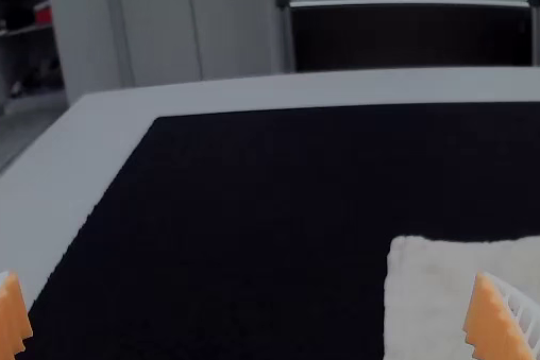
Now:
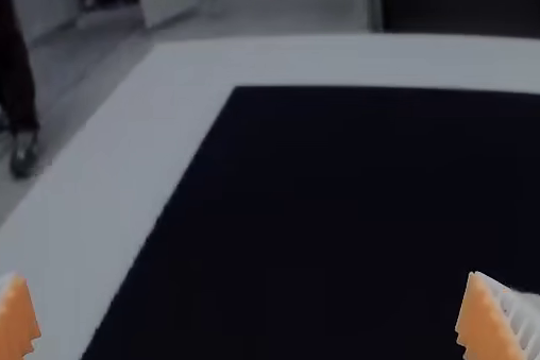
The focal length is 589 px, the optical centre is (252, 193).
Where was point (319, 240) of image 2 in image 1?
[240, 213]
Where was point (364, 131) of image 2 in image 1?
[278, 136]
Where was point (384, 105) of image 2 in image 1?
[297, 117]
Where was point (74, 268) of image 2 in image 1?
[15, 254]
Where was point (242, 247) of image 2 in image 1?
[170, 224]
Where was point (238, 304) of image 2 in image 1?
[168, 263]
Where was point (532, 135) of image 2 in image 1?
[439, 127]
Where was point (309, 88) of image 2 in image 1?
[227, 111]
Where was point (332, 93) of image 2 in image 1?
[248, 113]
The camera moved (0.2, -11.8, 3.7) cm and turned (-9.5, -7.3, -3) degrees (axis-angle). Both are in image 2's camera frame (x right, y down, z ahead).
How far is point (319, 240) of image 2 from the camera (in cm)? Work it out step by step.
Match in image 1: (240, 213)
Lens distortion: small
With the camera's turn undone = (240, 213) rotated by (9.5, 7.3, 3) degrees = (317, 116)
Parallax in y = 116 - 240 = -124 px
Pixels from centre = 116 - 193 = -77 px
Depth = (focal length × move down - pixels from centre × move ahead) / parallax = (589 × (-11.8) - (-77) × 3.7) / (-124) = (-6950.2 - (-284.9)) / (-124) = -6665.3 / (-124) = 53.8 cm
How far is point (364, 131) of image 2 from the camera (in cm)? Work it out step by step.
Match in image 1: (278, 136)
Lens distortion: small
With the camera's turn undone = (278, 136) rotated by (9.5, 7.3, 3) degrees = (362, 37)
Parallax in y = 37 - 131 = -94 px
Pixels from centre = 37 - 193 = -156 px
Depth = (focal length × move down - pixels from centre × move ahead) / parallax = (589 × (-11.8) - (-156) × 3.7) / (-94) = (-6950.2 - (-577.2)) / (-94) = -6373 / (-94) = 67.8 cm
